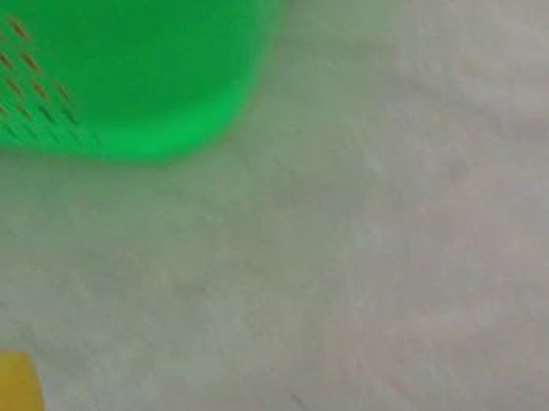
(1) Using depth, how far is the basket at column 74, row 7 from the spot at pixel column 156, row 183?
Solution: 8.5 centimetres
(2) I wonder if the basket at column 74, row 7 is further away from the camera than the spot at pixel column 156, row 183.
Solution: no
(3) Which sits further from the lens, the spot at pixel column 508, row 107 or the spot at pixel column 426, row 315?
Solution: the spot at pixel column 508, row 107
